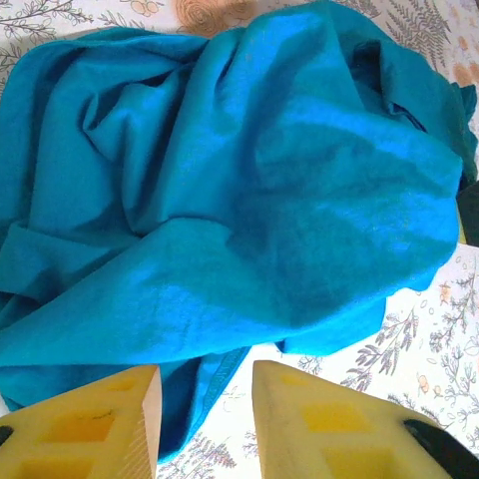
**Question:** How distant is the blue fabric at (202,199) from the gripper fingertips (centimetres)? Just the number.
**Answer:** 12.8

